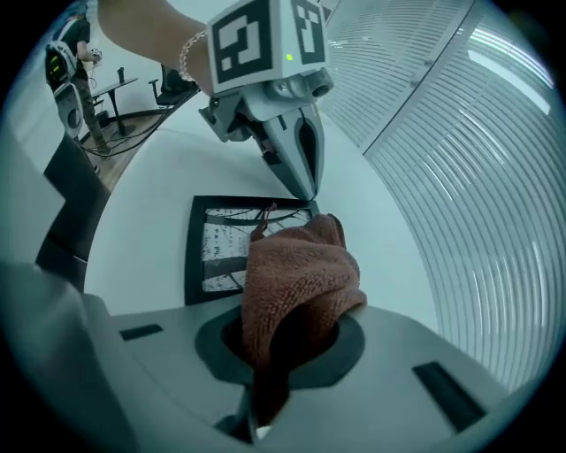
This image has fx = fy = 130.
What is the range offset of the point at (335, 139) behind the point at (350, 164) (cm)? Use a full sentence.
The front-to-back separation from the point at (350, 164) back to the point at (335, 139) is 7.8 centimeters.

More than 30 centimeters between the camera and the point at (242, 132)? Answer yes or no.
no

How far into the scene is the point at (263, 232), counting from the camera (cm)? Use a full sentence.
The point at (263, 232) appears at a camera distance of 14.6 centimeters.

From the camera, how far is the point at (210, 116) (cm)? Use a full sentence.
Measured from the camera, the point at (210, 116) is 11.7 centimeters away.

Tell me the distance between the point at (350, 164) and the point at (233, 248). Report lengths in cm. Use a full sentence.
The point at (350, 164) and the point at (233, 248) sit about 35.9 centimeters from each other.

